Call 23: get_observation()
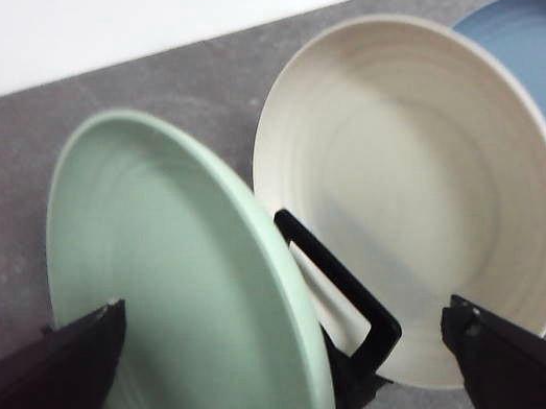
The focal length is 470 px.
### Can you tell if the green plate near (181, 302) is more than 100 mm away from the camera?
yes

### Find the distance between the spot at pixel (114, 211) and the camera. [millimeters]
254

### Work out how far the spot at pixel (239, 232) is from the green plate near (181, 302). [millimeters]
72

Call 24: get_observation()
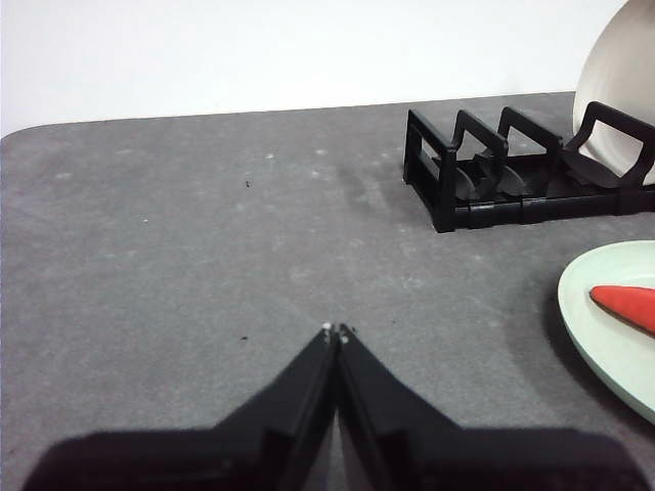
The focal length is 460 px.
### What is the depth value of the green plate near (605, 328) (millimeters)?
308

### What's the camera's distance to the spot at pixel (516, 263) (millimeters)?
377

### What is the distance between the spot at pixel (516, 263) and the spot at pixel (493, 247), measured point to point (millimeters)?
27

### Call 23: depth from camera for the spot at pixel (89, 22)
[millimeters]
501

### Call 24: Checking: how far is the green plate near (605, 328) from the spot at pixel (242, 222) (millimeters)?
307

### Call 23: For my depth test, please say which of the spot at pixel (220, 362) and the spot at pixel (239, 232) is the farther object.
spot at pixel (220, 362)

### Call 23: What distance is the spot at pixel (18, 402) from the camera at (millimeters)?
87

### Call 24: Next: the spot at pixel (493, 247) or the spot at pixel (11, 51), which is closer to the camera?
spot at pixel (493, 247)

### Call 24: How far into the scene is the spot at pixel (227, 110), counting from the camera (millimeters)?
743

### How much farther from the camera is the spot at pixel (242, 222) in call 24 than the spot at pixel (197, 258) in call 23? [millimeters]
222

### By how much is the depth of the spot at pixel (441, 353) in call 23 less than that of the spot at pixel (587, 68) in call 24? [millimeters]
258

